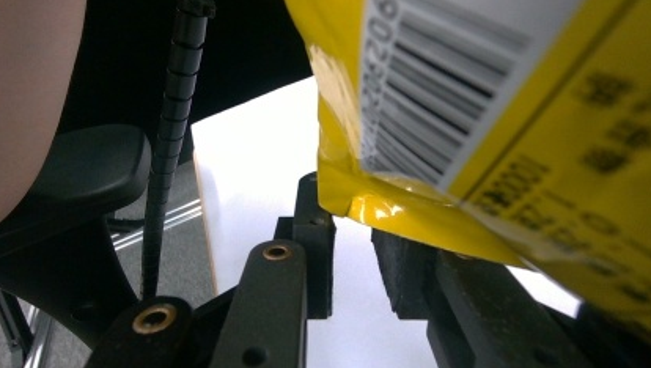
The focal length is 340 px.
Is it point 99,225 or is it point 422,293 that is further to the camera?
point 99,225

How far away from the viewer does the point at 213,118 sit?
35.5 cm

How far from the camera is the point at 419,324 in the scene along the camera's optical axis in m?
0.18

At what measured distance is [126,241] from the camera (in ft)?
3.91

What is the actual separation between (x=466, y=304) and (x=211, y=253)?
0.21m

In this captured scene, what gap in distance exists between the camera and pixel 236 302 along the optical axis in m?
0.06

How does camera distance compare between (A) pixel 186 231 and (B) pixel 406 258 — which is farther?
(A) pixel 186 231

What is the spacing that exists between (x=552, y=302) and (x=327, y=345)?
0.387ft

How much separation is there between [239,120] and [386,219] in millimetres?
301

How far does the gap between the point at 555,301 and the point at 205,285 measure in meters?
1.00

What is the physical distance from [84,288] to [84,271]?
2.0 cm

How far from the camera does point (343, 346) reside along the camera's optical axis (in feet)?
0.59

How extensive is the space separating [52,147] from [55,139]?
1.1cm

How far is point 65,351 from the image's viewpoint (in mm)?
948

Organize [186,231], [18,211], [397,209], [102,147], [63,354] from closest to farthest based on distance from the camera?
[397,209], [18,211], [102,147], [63,354], [186,231]

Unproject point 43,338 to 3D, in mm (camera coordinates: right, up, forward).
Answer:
(-789, -433, 950)

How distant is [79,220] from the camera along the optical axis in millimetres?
211

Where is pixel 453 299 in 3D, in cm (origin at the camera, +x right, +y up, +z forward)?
(2.5, -2.3, 6.8)

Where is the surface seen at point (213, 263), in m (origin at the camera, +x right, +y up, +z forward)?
(-0.078, -0.055, 0.238)

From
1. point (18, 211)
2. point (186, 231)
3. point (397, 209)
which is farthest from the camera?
point (186, 231)

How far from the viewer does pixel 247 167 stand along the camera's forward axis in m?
0.29

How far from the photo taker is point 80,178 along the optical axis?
21.4 centimetres

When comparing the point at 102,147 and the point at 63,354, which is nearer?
the point at 102,147
